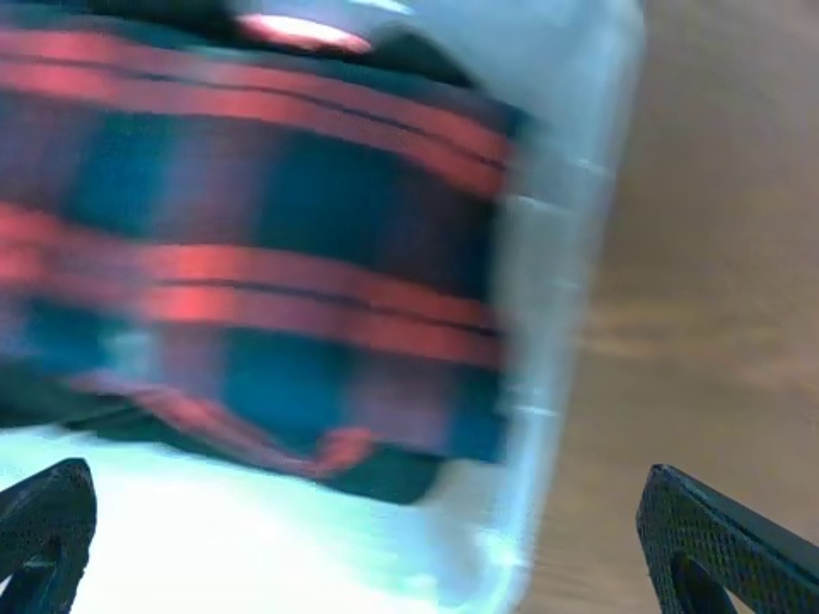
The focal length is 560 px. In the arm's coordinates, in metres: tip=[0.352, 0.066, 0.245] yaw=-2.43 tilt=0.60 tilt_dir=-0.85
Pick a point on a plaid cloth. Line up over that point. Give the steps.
Plaid cloth: pixel (231, 195)
Spot straight below the gripper: (370, 429)
Gap right in the image ≈ -0.053 m
Gap up in the image ≈ 0.096 m
Image right, in the arm's axes = (cos(yaw), sin(yaw)) = (cos(-2.43), sin(-2.43)) = (-0.757, -0.653)
Image up, in the arm's axes = (-sin(yaw), cos(yaw)) = (0.653, -0.757)
Move = gap right × image right + gap up × image up = -0.053 × (-0.757, -0.653) + 0.096 × (0.653, -0.757) = (0.103, -0.038) m
Goal = tip + move = (0.352, 0.066) + (0.103, -0.038) = (0.455, 0.028) m
Distance to move = √(0.103² + (-0.038)²) = 0.110 m
Lined up before the move (within 0.02 m)? 0.110 ≥ 0.02, so no
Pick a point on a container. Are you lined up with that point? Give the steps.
Container: pixel (227, 538)
Spot straight below the gripper: (370, 429)
Gap right in the image ≈ -0.089 m
Gap up in the image ≈ -0.066 m
Image right, in the arm's axes = (cos(yaw), sin(yaw)) = (cos(-2.43), sin(-2.43)) = (-0.757, -0.653)
Image up, in the arm's axes = (-sin(yaw), cos(yaw)) = (0.653, -0.757)
Move = gap right × image right + gap up × image up = -0.089 × (-0.757, -0.653) + (-0.066) × (0.653, -0.757) = (0.024, 0.108) m
Goal = tip + move = (0.352, 0.066) + (0.024, 0.108) = (0.376, 0.174) m
Distance to move = √(0.024² + 0.108²) = 0.111 m
Lined up (within 0.02 m)? 0.111 ≥ 0.02, so no
